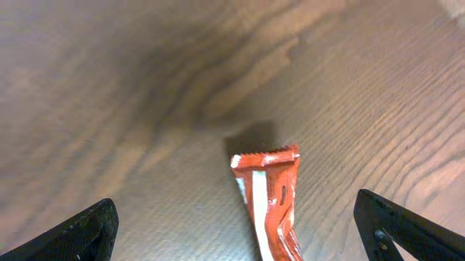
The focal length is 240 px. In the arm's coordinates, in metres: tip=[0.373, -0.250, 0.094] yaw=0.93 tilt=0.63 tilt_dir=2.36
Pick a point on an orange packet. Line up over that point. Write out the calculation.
Orange packet: pixel (265, 170)
Where the gripper would land: (217, 195)
Offset right in the picture ≈ 0.031 m
Offset up in the picture ≈ 0.020 m
Picture right, in the arm's axes = (cos(yaw), sin(yaw)) = (cos(0.93), sin(0.93)) = (0.598, 0.802)
Picture up, in the arm's axes = (-sin(yaw), cos(yaw)) = (-0.802, 0.598)
Move = offset right · picture right + offset up · picture up = 0.031 · (0.598, 0.802) + 0.020 · (-0.802, 0.598) = (0.002, 0.037) m
Goal = tip + move = (0.373, -0.250) + (0.002, 0.037) = (0.375, -0.213) m
Length of the move = √(0.002² + 0.037²) = 0.037 m
Lined up before moving (within 0.02 m)? 0.037 ≥ 0.02, so no
